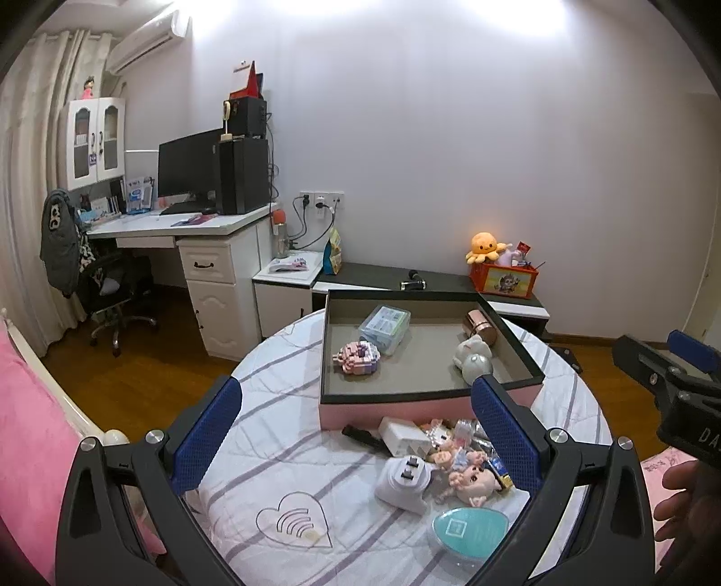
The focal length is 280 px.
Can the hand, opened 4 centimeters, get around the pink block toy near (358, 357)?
No.
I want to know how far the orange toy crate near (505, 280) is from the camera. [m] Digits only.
1.24
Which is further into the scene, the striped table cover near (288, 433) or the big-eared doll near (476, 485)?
striped table cover
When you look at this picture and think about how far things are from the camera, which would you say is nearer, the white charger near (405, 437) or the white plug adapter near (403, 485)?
white plug adapter
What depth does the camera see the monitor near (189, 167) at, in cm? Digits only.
127
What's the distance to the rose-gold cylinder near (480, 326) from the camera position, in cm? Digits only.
41
